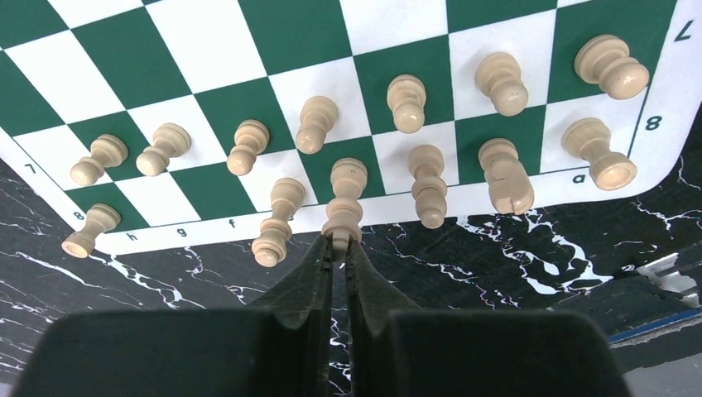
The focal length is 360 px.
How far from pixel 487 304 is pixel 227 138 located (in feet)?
0.654

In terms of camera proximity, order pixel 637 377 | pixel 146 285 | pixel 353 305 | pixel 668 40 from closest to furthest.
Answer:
pixel 353 305 → pixel 668 40 → pixel 146 285 → pixel 637 377

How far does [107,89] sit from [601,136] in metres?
0.214

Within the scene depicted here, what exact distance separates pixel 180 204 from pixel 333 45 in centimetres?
12.9

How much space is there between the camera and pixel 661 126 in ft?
0.488

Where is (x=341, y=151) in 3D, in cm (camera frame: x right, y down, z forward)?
(-0.1, -2.4, 17.2)

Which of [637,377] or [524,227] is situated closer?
[524,227]

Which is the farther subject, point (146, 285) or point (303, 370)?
point (146, 285)

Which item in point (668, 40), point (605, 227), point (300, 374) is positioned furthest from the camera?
point (605, 227)

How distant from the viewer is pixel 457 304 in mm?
249

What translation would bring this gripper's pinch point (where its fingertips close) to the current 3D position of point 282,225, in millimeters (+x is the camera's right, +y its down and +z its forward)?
(-26, -7, 16)

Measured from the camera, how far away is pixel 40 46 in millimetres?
150

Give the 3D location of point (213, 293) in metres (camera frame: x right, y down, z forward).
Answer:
(-0.098, 0.069, 0.269)

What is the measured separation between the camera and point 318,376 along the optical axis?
7.8cm

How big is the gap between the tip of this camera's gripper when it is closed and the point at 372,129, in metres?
0.054

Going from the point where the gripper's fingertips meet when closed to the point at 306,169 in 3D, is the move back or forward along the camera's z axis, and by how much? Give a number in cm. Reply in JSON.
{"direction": "forward", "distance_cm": 3.2}

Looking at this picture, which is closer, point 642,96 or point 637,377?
point 642,96

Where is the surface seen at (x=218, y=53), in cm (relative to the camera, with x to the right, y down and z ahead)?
(-5.2, -6.1, 14.6)

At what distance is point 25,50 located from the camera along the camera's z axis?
15.2cm

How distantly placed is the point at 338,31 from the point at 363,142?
0.166 ft

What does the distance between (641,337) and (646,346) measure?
1.8 cm

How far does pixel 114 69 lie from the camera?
154 millimetres

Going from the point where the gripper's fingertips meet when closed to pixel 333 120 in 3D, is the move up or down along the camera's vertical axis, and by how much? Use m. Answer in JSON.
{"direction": "up", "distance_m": 0.053}

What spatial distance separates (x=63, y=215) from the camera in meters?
0.223

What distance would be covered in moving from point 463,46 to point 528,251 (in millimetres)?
130

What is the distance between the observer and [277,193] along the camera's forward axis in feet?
0.596

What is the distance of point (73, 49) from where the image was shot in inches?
5.90
